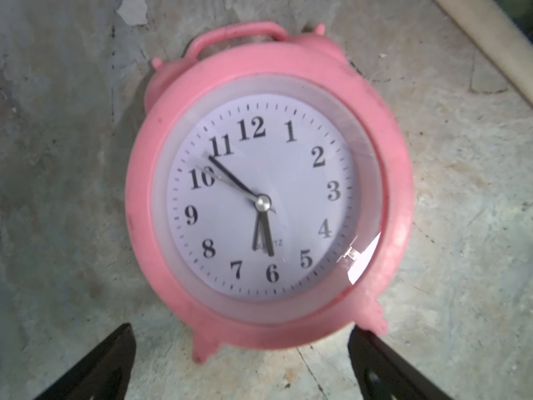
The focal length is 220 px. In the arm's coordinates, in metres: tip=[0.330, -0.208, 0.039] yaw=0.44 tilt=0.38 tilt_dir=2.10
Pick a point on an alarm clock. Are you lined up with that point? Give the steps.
Alarm clock: at (268, 193)
Going straight down, the gripper lands at: (241, 331)
Error right in the image ≈ 0.010 m
Error up in the image ≈ 0.055 m
Image right, in the arm's axes = (cos(yaw), sin(yaw)) = (cos(0.44), sin(0.44)) = (0.905, 0.426)
Image up, in the arm's axes = (-sin(yaw), cos(yaw)) = (-0.426, 0.905)
Move = error right · image right + error up · image up = 0.010 · (0.905, 0.426) + 0.055 · (-0.426, 0.905) = (-0.014, 0.054) m
Target = tip + move = (0.330, -0.208) + (-0.014, 0.054) = (0.316, -0.154) m
Distance to move = √((-0.014)² + 0.054²) = 0.056 m
Lined up (within 0.02 m)? 0.056 ≥ 0.02, so no
